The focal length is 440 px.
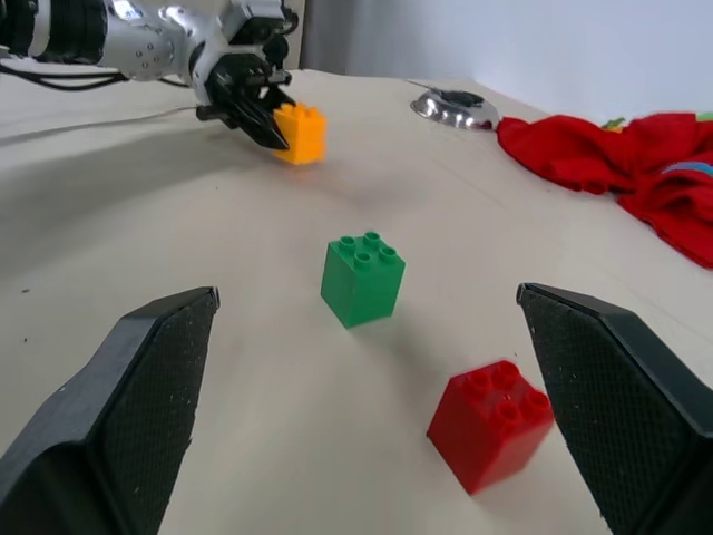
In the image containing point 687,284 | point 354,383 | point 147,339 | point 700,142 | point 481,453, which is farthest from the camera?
point 700,142

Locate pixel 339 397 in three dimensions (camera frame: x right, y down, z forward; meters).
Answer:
(-0.005, 0.061, 0.201)

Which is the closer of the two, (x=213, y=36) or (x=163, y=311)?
(x=163, y=311)

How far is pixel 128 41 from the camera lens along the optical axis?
0.341 meters

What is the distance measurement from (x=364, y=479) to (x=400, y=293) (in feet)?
0.411

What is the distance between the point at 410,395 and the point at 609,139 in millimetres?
432

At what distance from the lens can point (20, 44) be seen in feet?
0.983

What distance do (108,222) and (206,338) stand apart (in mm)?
239

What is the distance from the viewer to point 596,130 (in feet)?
1.603

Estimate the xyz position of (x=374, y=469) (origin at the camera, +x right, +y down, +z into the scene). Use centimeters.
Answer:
(1.0, 8.2, 17.5)

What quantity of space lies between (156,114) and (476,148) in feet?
1.213

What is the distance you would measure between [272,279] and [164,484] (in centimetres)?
19.7

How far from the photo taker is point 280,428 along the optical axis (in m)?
0.183

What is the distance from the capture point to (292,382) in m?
0.204

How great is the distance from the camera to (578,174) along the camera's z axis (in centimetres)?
46.7

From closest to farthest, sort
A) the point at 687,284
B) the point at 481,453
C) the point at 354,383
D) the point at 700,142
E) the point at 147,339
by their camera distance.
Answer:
the point at 147,339 < the point at 481,453 < the point at 354,383 < the point at 687,284 < the point at 700,142

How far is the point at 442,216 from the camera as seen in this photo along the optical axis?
37.1cm

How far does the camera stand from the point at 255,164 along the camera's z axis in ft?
1.297

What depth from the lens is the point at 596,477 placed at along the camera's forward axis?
74mm

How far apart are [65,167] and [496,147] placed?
0.472m

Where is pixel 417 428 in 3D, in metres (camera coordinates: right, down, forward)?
(0.029, 0.072, 0.194)

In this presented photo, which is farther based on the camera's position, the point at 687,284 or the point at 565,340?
the point at 687,284

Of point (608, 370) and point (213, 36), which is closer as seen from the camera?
point (608, 370)
